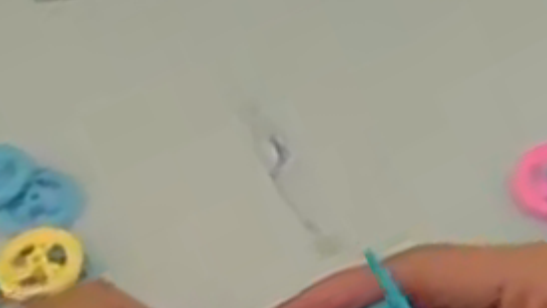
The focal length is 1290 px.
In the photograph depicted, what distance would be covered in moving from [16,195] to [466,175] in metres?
0.162

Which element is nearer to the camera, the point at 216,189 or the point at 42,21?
the point at 216,189

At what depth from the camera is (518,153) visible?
473 millimetres

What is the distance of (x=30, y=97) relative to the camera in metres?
0.506

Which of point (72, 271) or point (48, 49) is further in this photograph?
point (48, 49)

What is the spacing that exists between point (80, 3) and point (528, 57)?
0.597 ft

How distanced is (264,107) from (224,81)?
0.067ft

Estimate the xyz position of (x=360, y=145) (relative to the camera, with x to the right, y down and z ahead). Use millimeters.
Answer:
(33, -3, 483)

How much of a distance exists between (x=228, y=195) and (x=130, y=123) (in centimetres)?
5.1

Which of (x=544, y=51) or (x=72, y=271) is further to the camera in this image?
(x=544, y=51)

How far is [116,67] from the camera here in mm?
511

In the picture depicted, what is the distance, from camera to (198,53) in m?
0.510

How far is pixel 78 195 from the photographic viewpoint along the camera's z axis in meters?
0.463

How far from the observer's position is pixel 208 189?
47.6 cm

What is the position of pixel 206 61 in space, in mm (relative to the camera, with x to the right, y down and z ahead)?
(-26, -37, 509)

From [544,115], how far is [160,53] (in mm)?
152

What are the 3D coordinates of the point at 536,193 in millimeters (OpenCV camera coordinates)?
(94, 14, 458)

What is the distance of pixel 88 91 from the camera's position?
1.659ft

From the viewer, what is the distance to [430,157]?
48.0 centimetres

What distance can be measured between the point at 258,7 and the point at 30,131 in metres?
0.103

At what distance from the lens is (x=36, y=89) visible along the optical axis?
508 millimetres
